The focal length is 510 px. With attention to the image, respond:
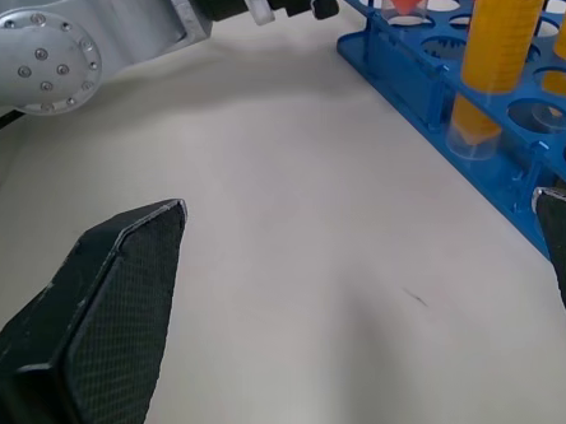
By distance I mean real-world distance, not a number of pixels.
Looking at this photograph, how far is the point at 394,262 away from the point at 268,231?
0.06 meters

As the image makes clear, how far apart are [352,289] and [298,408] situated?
55mm

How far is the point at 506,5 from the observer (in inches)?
8.27

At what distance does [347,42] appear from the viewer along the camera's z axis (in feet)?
1.15

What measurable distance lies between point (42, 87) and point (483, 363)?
234mm

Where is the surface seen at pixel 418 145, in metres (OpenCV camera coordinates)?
(0.077, -0.038, 0.280)

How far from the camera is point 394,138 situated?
0.28 m

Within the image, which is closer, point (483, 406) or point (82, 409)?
point (82, 409)

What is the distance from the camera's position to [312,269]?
8.65 inches

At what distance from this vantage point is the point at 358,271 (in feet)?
0.72

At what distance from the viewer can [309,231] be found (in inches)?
9.28

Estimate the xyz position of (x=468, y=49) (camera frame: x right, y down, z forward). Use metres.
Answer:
(0.091, -0.080, 0.236)

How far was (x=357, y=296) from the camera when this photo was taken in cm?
20.9

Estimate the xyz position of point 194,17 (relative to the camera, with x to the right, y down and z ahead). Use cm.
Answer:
(-4.5, -10.0, 25.3)

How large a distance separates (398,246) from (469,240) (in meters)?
0.04

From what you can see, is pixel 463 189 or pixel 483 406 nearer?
pixel 483 406

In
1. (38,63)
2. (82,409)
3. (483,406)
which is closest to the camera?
(82,409)

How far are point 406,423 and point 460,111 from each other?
0.16 m

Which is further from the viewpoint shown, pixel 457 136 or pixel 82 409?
pixel 457 136

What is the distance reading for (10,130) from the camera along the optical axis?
11.53 inches

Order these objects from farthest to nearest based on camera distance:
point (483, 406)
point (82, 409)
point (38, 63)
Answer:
point (38, 63), point (483, 406), point (82, 409)

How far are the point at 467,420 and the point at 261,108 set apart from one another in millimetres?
207

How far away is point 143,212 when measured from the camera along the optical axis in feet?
0.29
